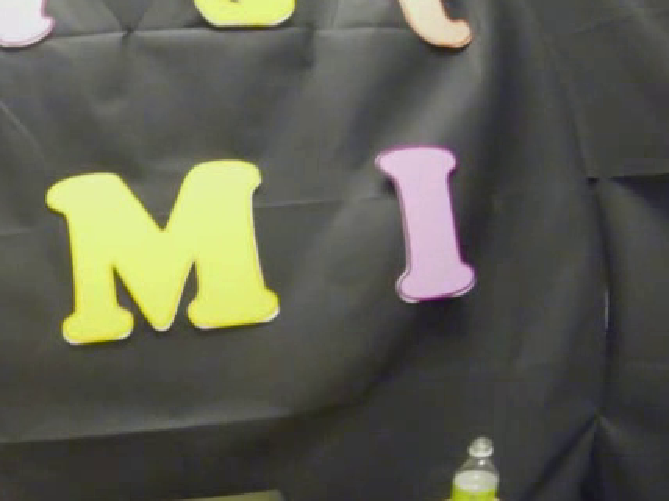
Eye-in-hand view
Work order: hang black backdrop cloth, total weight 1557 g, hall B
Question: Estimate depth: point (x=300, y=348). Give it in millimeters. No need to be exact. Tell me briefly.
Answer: The camera sees point (x=300, y=348) at a depth of 820 millimetres.

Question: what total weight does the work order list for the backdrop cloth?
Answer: The work order lists 1557 g.

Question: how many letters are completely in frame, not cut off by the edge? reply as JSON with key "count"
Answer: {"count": 2}

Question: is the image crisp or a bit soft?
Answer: It's a bit soft, with fine detail smeared.

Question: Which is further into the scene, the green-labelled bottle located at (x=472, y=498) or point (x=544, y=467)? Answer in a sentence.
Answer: Checking the green-labelled bottle located at (x=472, y=498) against point (x=544, y=467), the farther from the camera turns out to be point (x=544, y=467).

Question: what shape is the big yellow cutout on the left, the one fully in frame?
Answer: It's shaped like a chunky capital M with rounded serifs.

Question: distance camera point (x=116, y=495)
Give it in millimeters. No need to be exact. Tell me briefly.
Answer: Point (x=116, y=495) is at a depth of 665 millimetres.

